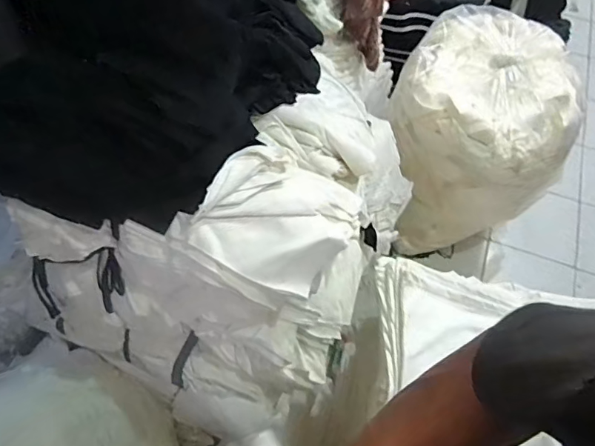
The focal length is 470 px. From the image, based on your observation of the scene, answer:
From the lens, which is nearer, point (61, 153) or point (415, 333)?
point (61, 153)

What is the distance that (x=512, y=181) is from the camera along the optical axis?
1236 mm

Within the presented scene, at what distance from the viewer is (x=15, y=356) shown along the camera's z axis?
1.231 m

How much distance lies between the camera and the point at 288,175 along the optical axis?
74.6cm

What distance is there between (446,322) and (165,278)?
52.4 centimetres

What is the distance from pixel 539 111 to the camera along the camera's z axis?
1.203 meters

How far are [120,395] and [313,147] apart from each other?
0.787m

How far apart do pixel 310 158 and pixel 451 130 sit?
0.554 meters

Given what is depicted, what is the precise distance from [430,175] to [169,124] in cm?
92.5

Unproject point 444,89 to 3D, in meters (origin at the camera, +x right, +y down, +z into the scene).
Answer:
(0.386, -0.350, 1.209)

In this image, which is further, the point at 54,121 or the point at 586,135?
the point at 586,135

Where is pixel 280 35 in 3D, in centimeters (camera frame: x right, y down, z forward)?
(-2.9, -31.9, 77.8)

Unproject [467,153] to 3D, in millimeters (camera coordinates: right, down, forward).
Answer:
(432, -177, 1188)

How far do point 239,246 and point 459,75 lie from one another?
2.913 feet

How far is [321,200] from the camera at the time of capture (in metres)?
0.745

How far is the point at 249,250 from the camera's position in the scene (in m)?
0.684

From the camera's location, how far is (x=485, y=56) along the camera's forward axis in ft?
4.197

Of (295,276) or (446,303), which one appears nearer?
(295,276)

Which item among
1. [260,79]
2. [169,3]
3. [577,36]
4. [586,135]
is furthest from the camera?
[577,36]

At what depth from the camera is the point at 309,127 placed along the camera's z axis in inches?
31.19

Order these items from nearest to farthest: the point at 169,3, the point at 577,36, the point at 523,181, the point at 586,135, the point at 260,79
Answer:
the point at 169,3, the point at 260,79, the point at 523,181, the point at 586,135, the point at 577,36

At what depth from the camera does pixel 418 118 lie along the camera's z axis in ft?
4.153

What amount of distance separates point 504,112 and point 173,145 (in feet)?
2.949
